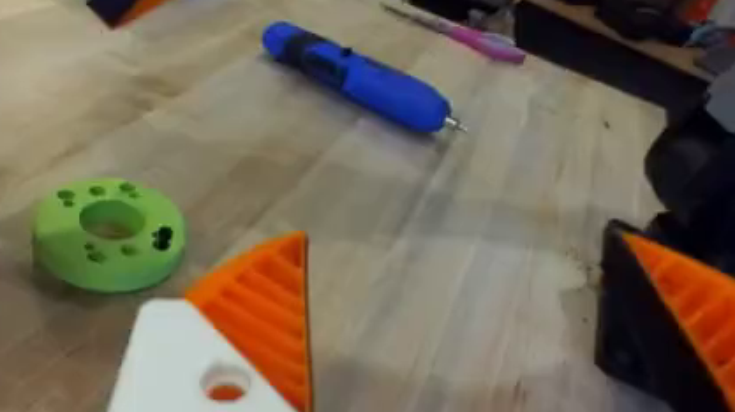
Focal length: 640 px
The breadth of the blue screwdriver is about 4.2 centimetres.
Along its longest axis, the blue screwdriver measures 22.2 centimetres.
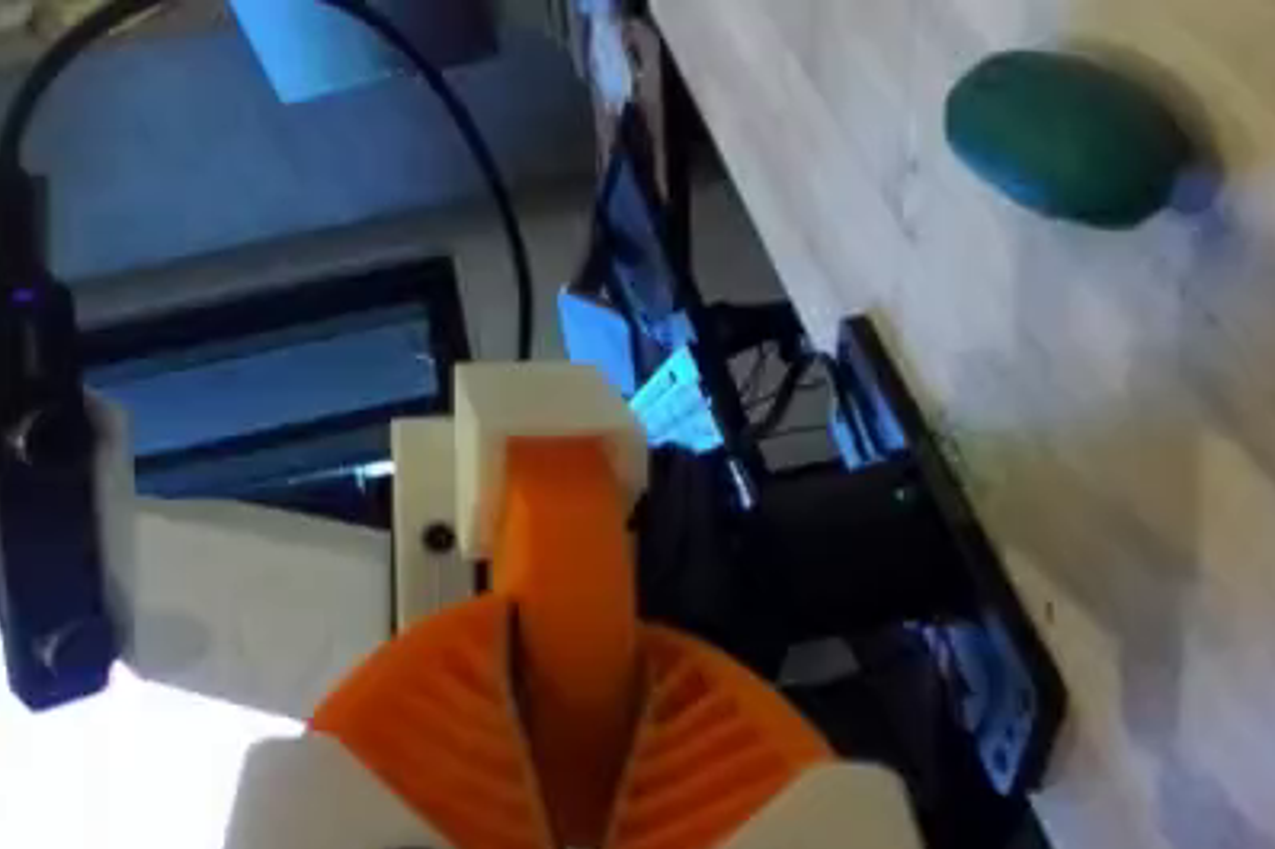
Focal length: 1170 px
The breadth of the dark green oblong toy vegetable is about 3.4 centimetres.
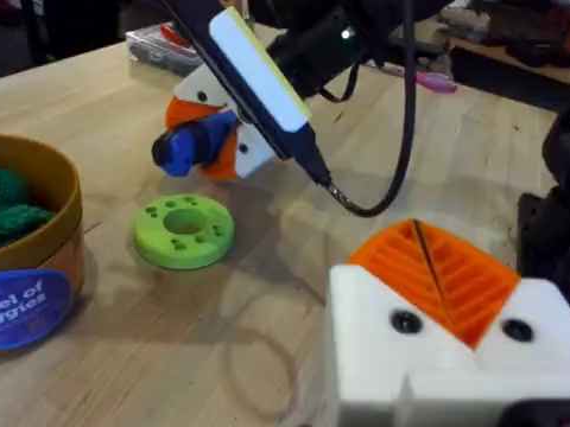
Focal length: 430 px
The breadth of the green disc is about 8.4 centimetres.
